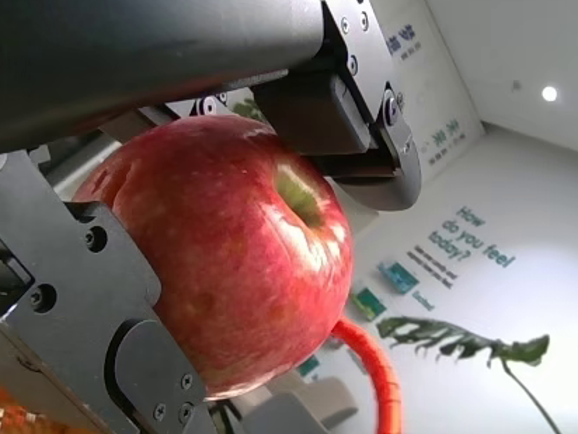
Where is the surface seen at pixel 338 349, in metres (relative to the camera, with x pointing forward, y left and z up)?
(3.619, -0.326, -0.856)

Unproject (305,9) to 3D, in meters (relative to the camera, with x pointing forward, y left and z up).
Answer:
(0.096, -0.003, 0.036)

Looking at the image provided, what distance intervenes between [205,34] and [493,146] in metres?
4.457

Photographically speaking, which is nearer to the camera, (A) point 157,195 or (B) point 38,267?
(B) point 38,267

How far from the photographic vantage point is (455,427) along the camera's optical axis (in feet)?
9.274

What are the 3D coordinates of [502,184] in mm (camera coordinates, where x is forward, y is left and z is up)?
(3852, -1515, 229)

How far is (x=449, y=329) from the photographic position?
2.038 meters

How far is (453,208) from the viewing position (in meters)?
3.980

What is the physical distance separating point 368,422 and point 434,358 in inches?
20.36

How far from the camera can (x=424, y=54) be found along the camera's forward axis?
13.448ft

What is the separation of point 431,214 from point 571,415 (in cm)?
180.9

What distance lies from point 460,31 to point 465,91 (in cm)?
61.4

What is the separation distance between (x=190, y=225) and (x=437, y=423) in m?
3.091

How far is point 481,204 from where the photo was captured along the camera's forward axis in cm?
383.9

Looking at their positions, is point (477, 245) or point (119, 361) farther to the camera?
point (477, 245)

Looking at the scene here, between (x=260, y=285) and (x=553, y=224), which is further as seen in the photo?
(x=553, y=224)

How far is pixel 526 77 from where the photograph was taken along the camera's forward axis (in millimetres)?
3529

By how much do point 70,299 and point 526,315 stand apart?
3.294 m

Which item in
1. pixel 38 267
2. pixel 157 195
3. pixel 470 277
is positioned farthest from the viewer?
pixel 470 277

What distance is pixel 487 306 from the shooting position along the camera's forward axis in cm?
322.6

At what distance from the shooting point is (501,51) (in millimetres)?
3552

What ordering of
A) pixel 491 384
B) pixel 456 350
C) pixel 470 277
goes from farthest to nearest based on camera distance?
pixel 470 277, pixel 491 384, pixel 456 350

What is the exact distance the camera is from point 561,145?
3682mm
